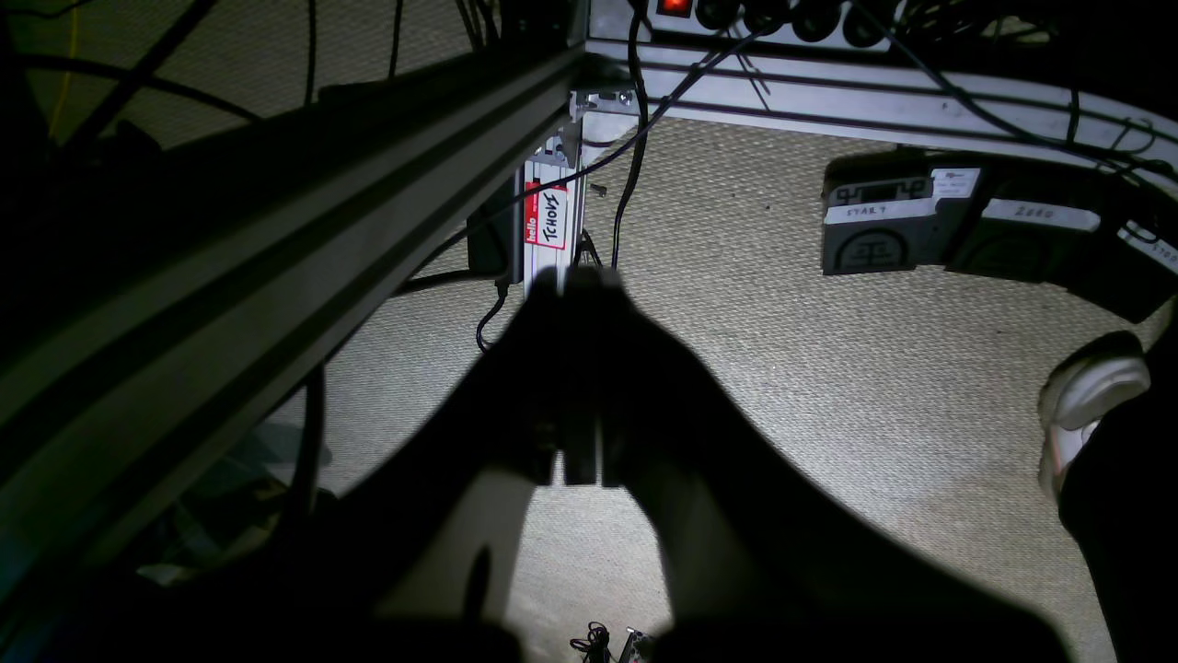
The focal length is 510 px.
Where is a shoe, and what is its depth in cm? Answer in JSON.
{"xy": [1091, 388], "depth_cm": 55.9}
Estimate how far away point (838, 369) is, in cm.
66.6
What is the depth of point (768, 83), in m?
0.44
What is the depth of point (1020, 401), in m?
0.64
